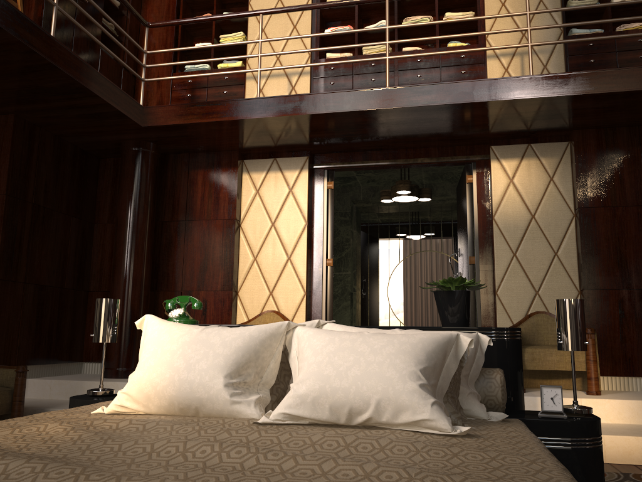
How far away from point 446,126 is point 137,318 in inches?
112

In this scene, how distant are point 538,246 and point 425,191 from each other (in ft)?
4.74

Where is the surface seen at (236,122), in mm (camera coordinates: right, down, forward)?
(-636, -895, 4191)

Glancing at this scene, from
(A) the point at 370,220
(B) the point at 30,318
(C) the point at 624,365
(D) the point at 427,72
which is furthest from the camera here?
(A) the point at 370,220

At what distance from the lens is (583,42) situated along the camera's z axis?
14.7 ft

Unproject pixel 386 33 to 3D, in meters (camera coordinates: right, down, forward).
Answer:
(0.48, -1.51, 4.05)

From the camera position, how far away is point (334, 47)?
4116 millimetres

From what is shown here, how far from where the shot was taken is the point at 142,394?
5.15ft

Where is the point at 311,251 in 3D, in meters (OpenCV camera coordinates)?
(-0.08, 0.09, 4.76)

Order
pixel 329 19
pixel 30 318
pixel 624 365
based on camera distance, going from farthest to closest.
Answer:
pixel 329 19 > pixel 30 318 > pixel 624 365

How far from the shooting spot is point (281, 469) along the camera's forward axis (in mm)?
981

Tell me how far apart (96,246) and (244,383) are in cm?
384

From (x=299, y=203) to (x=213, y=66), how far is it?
167cm

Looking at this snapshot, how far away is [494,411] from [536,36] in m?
3.66

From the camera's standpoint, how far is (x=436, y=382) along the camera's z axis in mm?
1497

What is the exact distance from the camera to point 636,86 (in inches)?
141

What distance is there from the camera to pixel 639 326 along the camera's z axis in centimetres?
392

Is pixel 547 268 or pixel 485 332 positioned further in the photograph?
pixel 547 268

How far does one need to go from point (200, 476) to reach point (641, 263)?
394cm

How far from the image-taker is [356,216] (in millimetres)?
6387

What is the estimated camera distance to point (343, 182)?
6.15 metres

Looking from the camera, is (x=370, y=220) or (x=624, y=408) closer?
(x=624, y=408)

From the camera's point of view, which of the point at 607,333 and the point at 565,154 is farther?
the point at 565,154
